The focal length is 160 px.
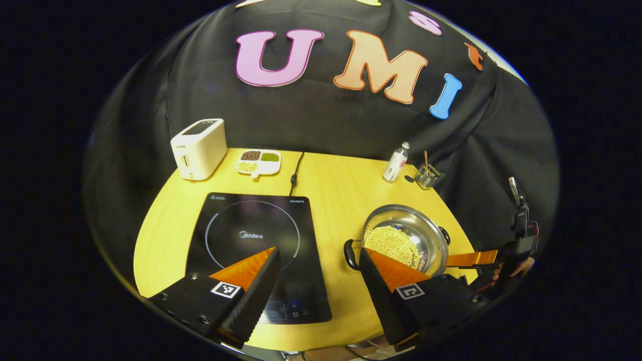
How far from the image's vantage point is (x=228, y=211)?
30.8 cm

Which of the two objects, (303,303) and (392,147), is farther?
(392,147)

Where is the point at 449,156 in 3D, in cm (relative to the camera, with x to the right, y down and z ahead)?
(75.5, -17.8, 70.4)

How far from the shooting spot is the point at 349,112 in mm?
527

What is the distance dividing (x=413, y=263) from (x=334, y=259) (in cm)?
20.7

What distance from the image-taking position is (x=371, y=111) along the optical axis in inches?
20.58

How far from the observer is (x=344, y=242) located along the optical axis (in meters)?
0.359

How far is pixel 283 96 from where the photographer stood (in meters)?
0.463

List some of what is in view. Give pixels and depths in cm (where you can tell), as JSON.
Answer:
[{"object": "steel pot", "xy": [412, 219], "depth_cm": 38.3}, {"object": "small bottle", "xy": [396, 163], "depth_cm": 53.9}, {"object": "black induction cooktop", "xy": [251, 220], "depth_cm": 31.0}, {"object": "white toaster", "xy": [198, 148], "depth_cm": 33.5}, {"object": "wooden table", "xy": [336, 195], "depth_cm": 49.2}, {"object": "wire holder", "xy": [426, 175]}]

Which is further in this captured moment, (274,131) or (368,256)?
(274,131)

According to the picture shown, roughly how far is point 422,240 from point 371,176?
13.76 inches

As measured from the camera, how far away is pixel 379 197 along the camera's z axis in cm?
52.3

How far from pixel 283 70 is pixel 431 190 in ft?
2.717

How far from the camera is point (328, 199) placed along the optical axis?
1.549ft

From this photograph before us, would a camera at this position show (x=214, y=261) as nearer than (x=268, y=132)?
Yes

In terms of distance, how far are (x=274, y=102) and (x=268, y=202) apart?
0.389 m

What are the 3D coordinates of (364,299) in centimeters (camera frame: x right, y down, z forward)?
(9.0, 27.4, 23.7)

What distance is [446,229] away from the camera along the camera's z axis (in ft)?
1.407
